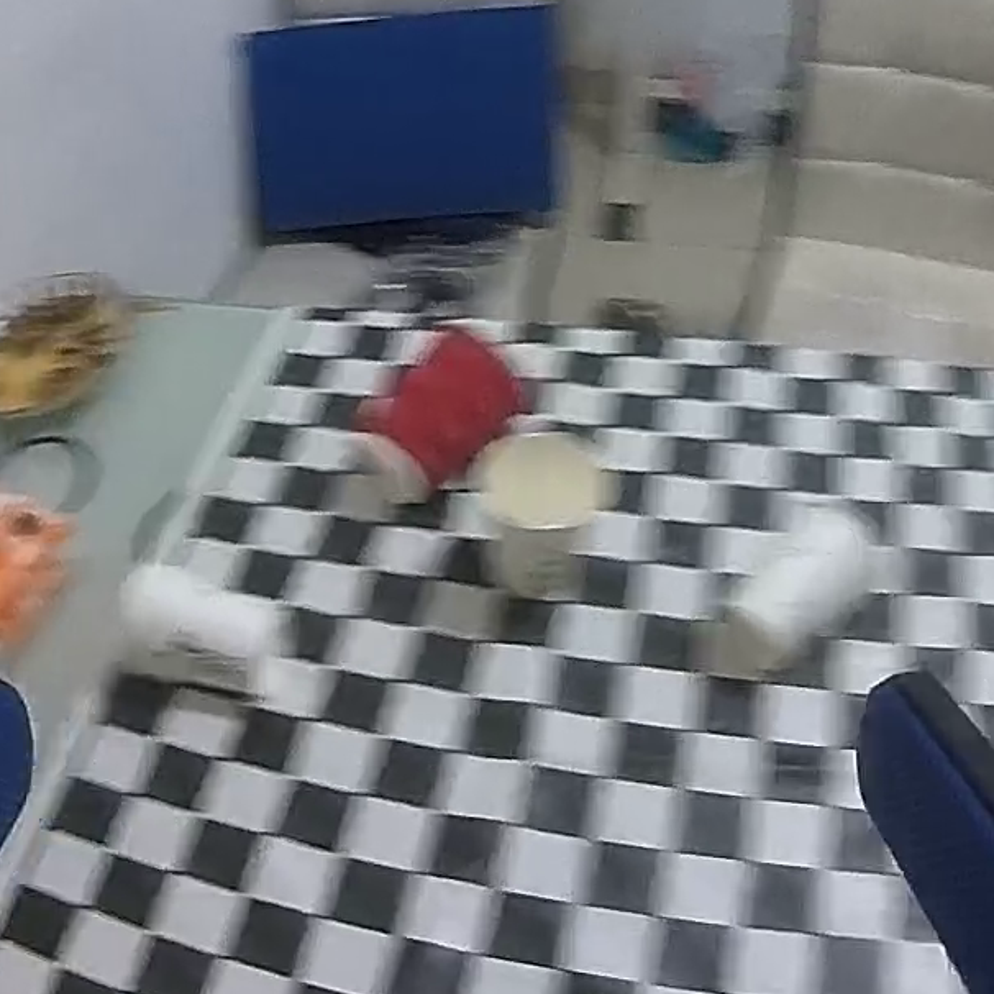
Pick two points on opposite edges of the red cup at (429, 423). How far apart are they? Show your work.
True span ≈ 11.9 cm
Endpoints: (374, 477), (501, 356)
Span in pixels = √((501 - 374)² + (477 - 356)²) = 175 px
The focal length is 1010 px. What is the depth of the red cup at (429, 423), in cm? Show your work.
Distance from the camera = focal length × true span / span in pixels = 1010 × 11.9 / 175 = 68.7 cm
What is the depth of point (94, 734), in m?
0.584
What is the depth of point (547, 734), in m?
0.567
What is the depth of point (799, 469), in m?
0.691
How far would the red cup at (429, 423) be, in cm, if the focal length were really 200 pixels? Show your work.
Distance from the camera = focal length × true span / span in pixels = 200 × 11.9 / 175 = 13.6 cm
